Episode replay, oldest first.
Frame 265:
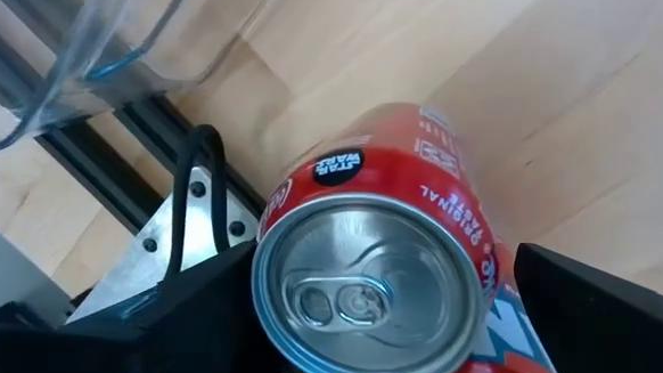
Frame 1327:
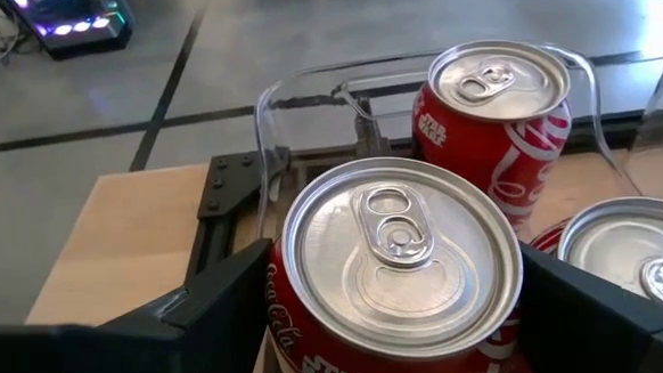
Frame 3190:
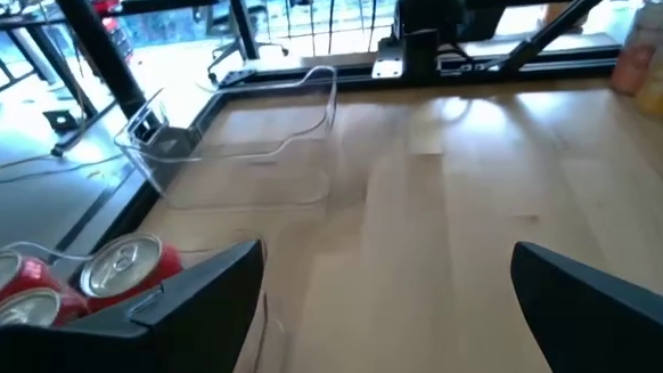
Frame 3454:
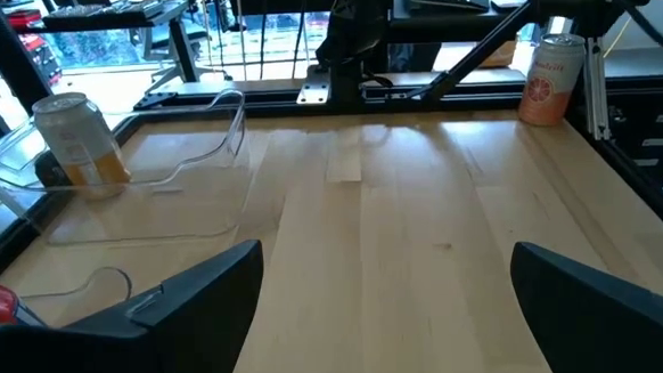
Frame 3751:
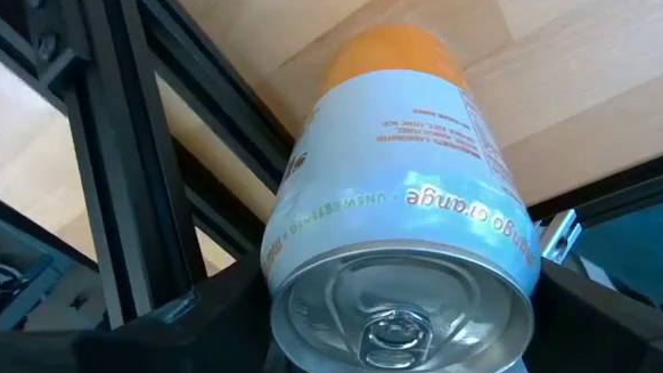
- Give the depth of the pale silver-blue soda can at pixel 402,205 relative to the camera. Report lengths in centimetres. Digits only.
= 7.0
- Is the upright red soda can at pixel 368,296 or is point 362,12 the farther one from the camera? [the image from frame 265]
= point 362,12
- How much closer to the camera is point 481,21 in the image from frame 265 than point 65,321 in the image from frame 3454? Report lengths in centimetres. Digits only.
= 17.0
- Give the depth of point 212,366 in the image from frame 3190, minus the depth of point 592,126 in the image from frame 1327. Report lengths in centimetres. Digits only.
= -19.1
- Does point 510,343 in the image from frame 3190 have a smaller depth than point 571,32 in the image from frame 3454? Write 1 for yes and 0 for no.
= 1
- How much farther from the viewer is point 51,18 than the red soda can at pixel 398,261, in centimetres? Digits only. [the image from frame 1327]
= 228.7
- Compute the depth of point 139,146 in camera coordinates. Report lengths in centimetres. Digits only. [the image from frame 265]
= 22.9
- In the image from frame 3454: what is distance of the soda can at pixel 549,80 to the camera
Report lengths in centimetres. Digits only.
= 49.3
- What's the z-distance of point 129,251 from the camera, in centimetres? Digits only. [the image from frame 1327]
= 27.3
